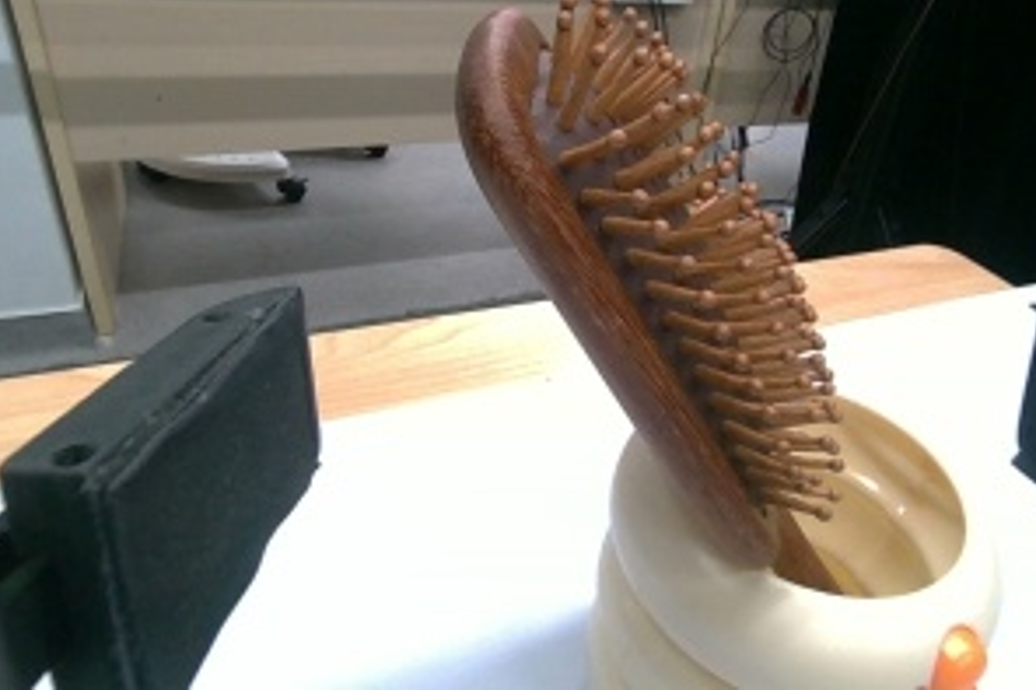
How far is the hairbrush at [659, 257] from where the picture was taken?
The hairbrush at [659, 257] sits about 12.7 cm away.
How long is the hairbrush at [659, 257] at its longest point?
11.5 cm or so.
